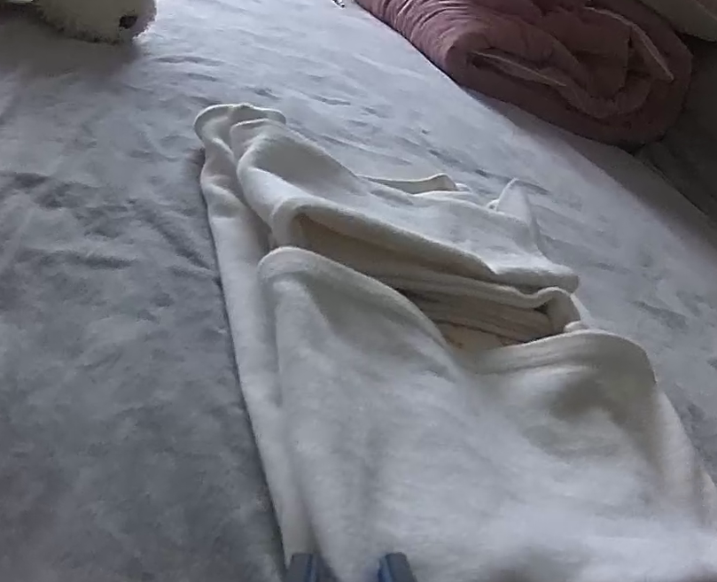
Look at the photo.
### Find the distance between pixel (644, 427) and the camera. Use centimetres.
Roughly 29 centimetres from the viewpoint.

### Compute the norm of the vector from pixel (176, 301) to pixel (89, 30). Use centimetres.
Estimated: 37 centimetres.

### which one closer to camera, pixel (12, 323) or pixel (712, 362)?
The nearer one is pixel (12, 323).

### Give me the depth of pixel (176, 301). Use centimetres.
Depth: 25 centimetres.

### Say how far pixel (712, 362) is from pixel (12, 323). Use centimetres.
It's about 50 centimetres.

